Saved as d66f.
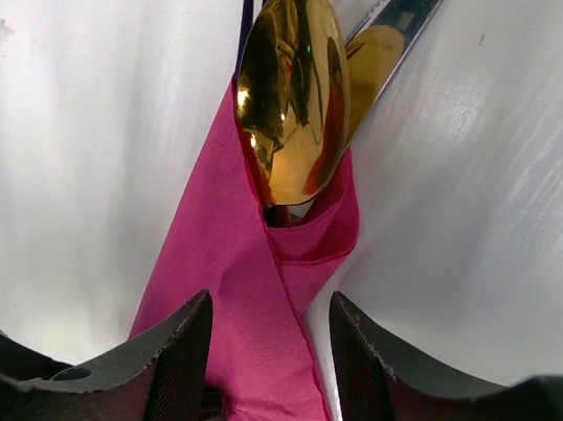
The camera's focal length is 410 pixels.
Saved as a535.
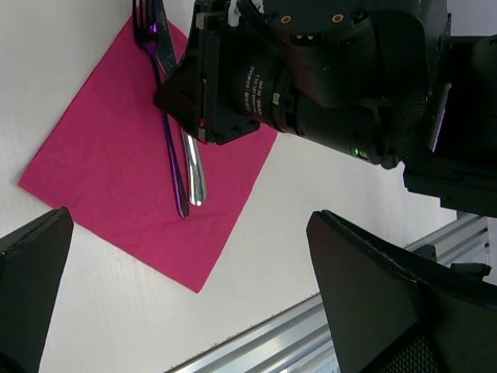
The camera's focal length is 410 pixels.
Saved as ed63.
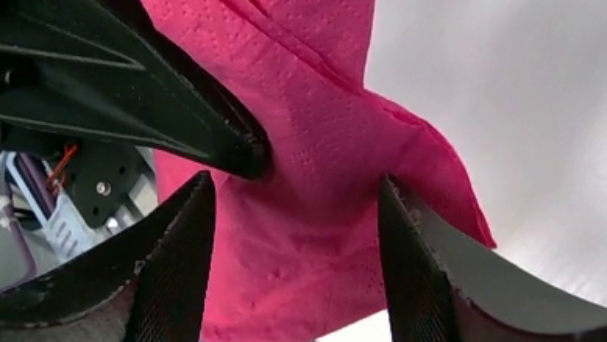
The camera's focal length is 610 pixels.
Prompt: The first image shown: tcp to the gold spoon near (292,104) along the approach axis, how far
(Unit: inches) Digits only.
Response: 0.6

